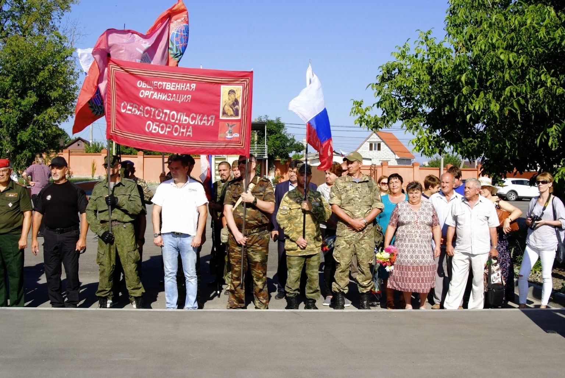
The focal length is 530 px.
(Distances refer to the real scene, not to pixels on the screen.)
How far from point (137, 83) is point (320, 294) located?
357 centimetres

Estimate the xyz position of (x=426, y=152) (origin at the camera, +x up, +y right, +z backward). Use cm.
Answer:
(85, 330, -1207)

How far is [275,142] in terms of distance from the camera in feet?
181

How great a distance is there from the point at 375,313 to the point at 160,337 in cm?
244

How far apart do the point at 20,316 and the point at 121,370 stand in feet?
6.43

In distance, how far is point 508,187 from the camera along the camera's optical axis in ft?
119

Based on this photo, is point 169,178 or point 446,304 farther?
point 169,178

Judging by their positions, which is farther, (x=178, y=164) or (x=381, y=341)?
(x=178, y=164)

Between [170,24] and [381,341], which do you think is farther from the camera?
[170,24]

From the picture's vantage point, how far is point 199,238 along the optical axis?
642 cm

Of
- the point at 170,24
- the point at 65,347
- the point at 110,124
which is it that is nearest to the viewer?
the point at 65,347

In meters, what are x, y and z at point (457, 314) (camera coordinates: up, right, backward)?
(-1.44, 1.99, -6.02)

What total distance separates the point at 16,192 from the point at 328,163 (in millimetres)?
4036

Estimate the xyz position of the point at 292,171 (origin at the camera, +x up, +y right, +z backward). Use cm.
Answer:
(27, 16, -803)

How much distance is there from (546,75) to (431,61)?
328cm

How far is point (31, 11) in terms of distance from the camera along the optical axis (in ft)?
87.0

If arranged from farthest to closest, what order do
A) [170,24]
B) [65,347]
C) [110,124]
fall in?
[170,24]
[110,124]
[65,347]

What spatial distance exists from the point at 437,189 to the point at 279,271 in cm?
268

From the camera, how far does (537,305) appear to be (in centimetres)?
755

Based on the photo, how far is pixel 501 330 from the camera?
5.50 m

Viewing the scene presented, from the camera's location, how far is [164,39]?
751 centimetres

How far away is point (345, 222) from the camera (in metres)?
6.72

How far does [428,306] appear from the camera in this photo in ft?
24.6
